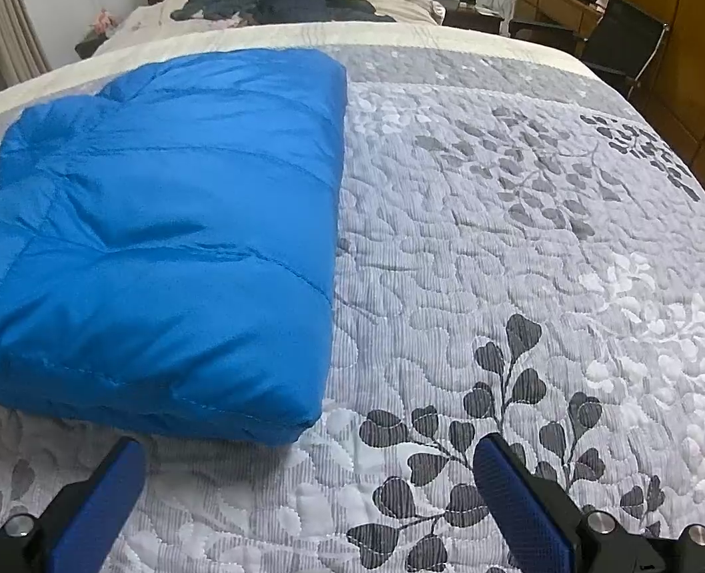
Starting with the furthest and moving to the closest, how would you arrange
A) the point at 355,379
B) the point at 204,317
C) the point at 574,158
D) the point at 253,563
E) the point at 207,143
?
the point at 574,158, the point at 355,379, the point at 207,143, the point at 253,563, the point at 204,317

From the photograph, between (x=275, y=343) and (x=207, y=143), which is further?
(x=207, y=143)

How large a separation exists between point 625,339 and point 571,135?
0.850 feet

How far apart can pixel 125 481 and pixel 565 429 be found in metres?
0.208

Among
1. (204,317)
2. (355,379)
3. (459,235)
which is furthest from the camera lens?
(459,235)

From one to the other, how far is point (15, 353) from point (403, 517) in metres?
0.179

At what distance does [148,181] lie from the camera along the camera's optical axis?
154 millimetres

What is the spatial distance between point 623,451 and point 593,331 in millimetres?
79

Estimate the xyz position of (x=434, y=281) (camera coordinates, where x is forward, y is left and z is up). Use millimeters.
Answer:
(248, -50, 3)

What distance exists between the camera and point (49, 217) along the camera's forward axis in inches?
5.44

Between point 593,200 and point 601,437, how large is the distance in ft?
0.707

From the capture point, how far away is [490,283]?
25.0cm

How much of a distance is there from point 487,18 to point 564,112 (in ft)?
7.545

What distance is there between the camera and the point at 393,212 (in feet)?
0.941

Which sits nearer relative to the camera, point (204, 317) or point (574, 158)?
point (204, 317)

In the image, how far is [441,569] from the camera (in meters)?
0.150

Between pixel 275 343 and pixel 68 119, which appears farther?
pixel 68 119

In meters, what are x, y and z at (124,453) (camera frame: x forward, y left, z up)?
(0.087, 0.058, -0.042)

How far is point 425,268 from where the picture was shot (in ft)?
0.836

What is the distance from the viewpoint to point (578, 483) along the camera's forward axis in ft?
0.570

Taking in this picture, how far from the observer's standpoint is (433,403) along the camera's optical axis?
7.92 inches

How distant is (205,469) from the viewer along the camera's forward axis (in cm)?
17.3

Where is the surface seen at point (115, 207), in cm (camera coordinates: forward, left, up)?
(14.5, 9.6, 3.5)
